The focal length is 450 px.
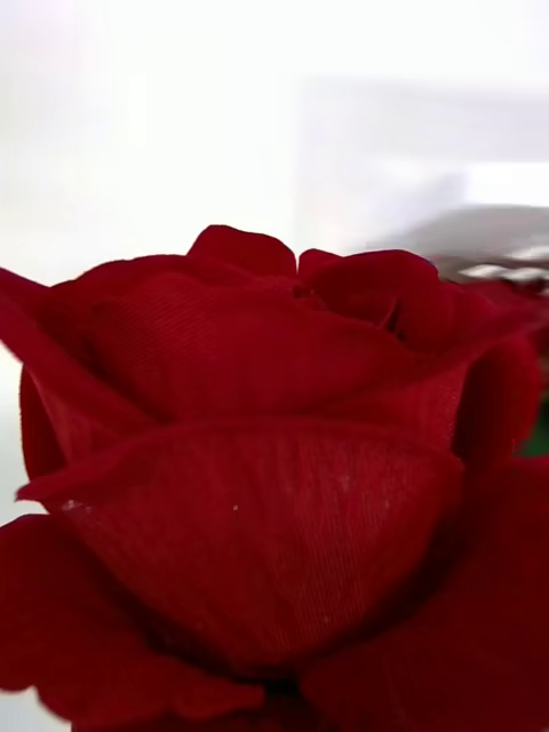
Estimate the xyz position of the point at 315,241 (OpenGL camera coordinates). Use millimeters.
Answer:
(28, 75, -267)

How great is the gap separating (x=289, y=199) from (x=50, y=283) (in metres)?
0.144

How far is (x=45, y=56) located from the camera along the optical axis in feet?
0.786

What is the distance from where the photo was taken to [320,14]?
25.5 centimetres

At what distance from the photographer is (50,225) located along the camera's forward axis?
0.812 feet

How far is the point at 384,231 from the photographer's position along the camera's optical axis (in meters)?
0.272

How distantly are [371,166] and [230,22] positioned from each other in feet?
0.368

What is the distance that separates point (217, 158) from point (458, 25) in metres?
0.166

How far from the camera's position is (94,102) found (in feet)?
0.802

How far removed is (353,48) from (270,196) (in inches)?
3.91

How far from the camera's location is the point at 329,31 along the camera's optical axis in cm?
25.7

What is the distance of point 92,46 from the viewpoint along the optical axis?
0.794 feet

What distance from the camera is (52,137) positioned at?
9.59 inches

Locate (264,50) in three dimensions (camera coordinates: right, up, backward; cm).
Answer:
(-0.2, 18.1, -25.3)
